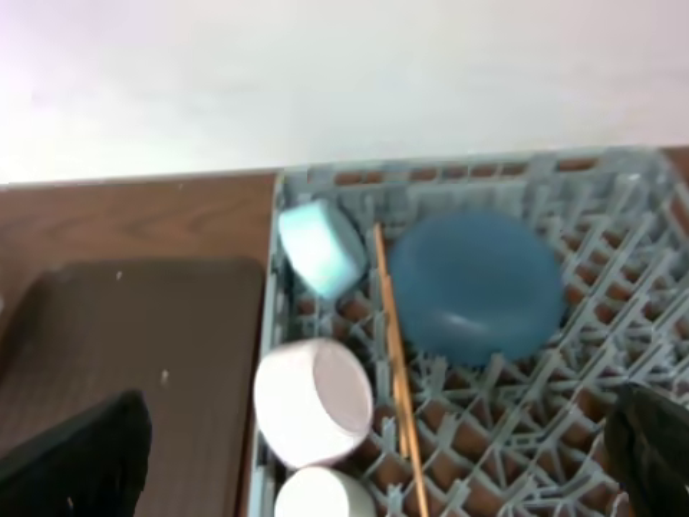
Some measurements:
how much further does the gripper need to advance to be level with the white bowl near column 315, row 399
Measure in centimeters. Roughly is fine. The gripper's remaining advance to be level with the white bowl near column 315, row 399 is 23 cm.
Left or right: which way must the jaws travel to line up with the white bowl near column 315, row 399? Aligning the TCP with the white bowl near column 315, row 399 requires a shift to the left.
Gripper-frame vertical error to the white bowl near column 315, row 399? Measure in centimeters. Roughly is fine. The TCP, moving up or down in the end effector's frame to center on the white bowl near column 315, row 399, needs to go 20 cm down.
